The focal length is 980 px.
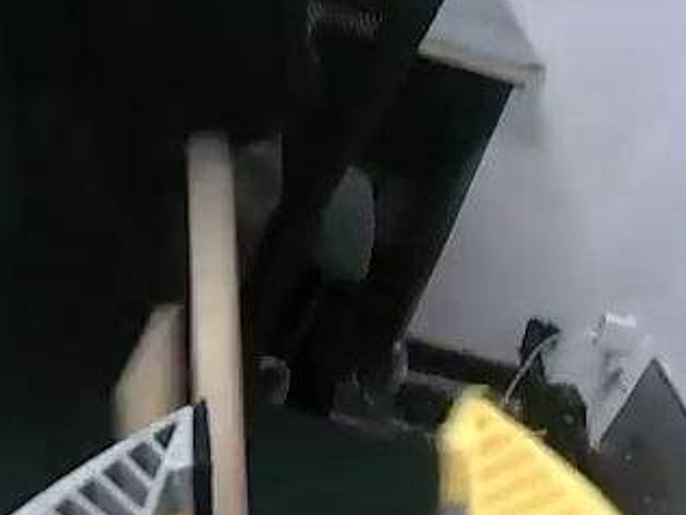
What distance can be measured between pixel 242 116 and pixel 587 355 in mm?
1207

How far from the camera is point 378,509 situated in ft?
1.613

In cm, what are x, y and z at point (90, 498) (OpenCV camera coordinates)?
(-2.7, 2.6, 10.5)

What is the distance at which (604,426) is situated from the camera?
156.8 centimetres

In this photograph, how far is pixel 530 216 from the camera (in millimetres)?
1728

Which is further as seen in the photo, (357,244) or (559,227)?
(559,227)

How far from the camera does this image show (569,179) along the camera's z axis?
5.552 ft

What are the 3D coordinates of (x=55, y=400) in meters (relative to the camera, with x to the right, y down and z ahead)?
(-0.143, 0.071, 0.481)

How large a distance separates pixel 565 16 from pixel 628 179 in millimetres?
289

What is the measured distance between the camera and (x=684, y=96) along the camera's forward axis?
1609 mm

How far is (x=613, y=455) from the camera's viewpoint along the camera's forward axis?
5.000 ft

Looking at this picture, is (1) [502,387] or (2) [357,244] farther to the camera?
(1) [502,387]

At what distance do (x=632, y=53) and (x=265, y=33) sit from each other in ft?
3.836

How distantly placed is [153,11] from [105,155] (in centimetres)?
10.2

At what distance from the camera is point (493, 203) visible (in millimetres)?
1731

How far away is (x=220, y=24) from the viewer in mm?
548

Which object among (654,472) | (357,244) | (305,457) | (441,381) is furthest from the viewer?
(441,381)

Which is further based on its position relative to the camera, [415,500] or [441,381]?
[441,381]

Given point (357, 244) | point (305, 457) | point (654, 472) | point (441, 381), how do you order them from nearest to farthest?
1. point (305, 457)
2. point (357, 244)
3. point (654, 472)
4. point (441, 381)

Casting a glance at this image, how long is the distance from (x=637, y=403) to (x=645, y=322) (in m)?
0.125

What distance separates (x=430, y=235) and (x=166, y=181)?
3.399 ft

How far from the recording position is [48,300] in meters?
0.658

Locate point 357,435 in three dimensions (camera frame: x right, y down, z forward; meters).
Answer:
(0.007, 0.096, 0.538)
